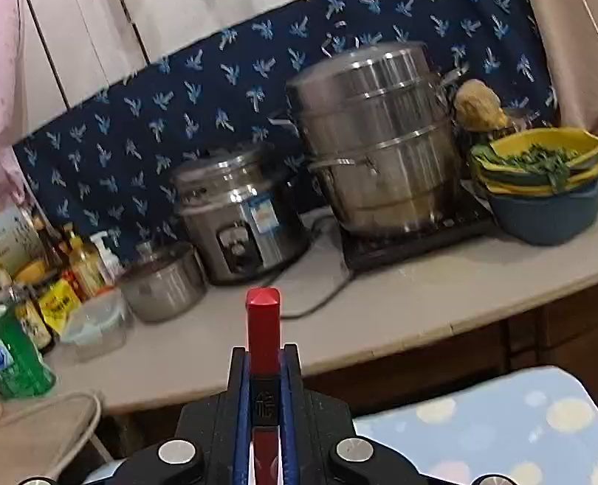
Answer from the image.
- distance camera to pixel x=52, y=313: 96.0 cm
- distance camera to pixel x=309, y=480: 6.8 cm
- distance camera to pixel x=16, y=220: 111.1 cm
- distance camera to pixel x=133, y=16: 108.8 cm
- distance camera to pixel x=204, y=60: 102.5 cm
